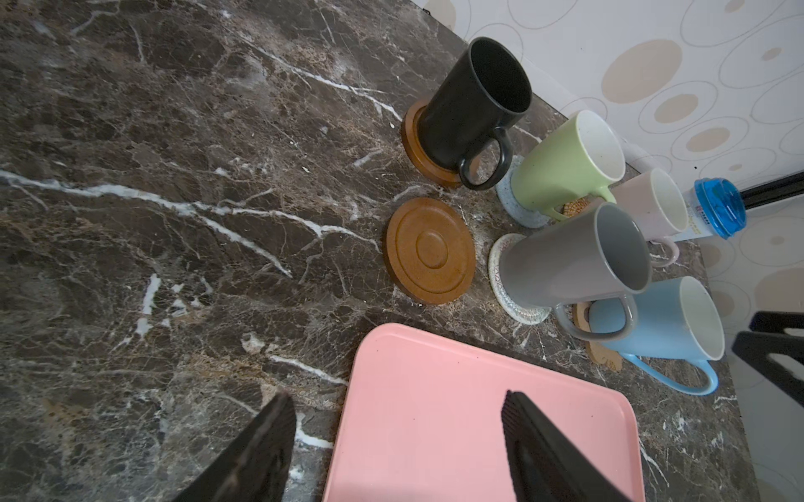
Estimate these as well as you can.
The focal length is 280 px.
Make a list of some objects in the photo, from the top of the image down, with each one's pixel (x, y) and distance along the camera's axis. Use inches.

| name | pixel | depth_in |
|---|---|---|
| black mug | [487, 90] | 12.2 |
| green mug | [583, 156] | 11.5 |
| brown wooden coaster | [447, 178] | 13.1 |
| light pink mug | [652, 198] | 13.2 |
| white round coaster | [532, 219] | 15.2 |
| gray mug | [601, 252] | 9.1 |
| brown wooden coaster | [429, 252] | 11.7 |
| white round coaster | [535, 316] | 13.3 |
| light blue mug | [677, 318] | 11.4 |
| brown wooden coaster | [598, 353] | 14.6 |
| pink tray | [421, 421] | 9.8 |

